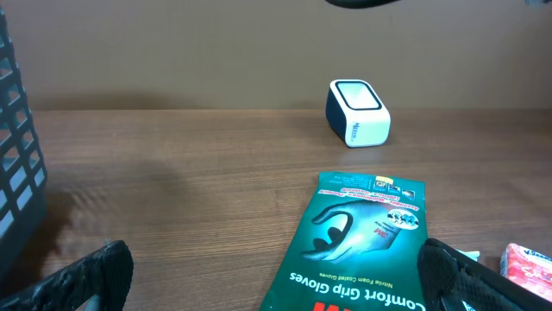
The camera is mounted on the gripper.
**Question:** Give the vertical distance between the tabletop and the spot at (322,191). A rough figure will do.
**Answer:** Approx. 20 mm.

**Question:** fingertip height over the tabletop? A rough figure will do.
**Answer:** Approx. 164 mm.

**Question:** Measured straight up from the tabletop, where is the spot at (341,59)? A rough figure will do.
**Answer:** Approx. 112 mm.

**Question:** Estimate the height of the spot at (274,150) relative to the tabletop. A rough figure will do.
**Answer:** Approx. 0 mm.

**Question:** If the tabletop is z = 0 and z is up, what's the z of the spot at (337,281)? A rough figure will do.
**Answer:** Approx. 22 mm.

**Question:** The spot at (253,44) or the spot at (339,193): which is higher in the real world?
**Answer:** The spot at (253,44).

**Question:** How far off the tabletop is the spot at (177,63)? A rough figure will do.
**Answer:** Approx. 93 mm.

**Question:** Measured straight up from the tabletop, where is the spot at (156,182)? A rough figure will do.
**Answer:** Approx. 0 mm.

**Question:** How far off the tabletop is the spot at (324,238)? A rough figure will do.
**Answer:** Approx. 21 mm.

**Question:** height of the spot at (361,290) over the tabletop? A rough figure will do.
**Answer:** Approx. 26 mm.

